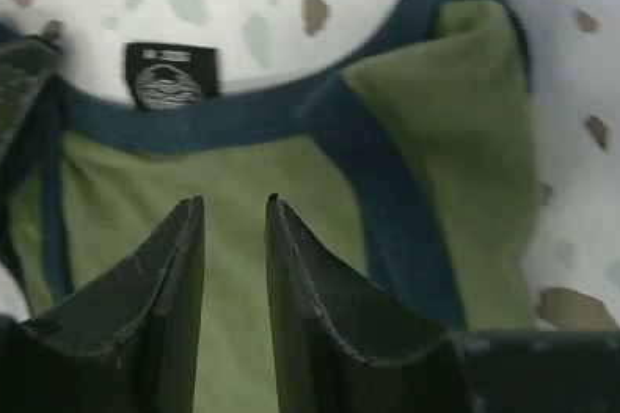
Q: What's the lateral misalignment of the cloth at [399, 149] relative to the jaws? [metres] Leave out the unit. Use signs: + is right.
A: 0.04
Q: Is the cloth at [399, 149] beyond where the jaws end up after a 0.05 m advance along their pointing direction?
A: No
